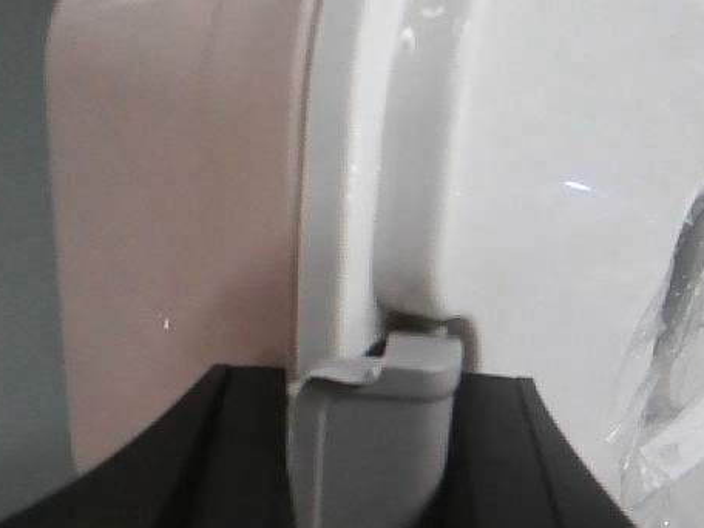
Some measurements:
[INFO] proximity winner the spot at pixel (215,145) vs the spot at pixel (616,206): The spot at pixel (215,145).
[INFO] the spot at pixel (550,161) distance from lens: 11.9 cm.
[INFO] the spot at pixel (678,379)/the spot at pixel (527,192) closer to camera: The spot at pixel (527,192).
